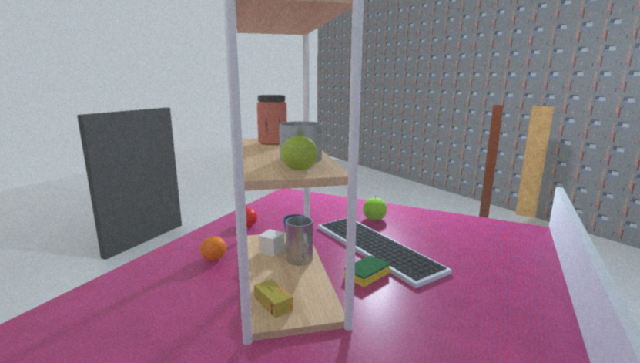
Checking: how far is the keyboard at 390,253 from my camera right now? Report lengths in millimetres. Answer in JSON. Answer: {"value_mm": 1023}
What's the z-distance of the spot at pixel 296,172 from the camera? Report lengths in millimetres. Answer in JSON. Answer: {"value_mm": 686}
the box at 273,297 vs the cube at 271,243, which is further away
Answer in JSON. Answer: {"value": "cube"}
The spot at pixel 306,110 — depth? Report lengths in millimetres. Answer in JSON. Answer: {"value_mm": 1066}
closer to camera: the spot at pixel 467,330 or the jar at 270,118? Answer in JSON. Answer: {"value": "spot at pixel 467,330"}
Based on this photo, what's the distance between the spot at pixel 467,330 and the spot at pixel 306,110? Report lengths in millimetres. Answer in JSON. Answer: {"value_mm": 684}
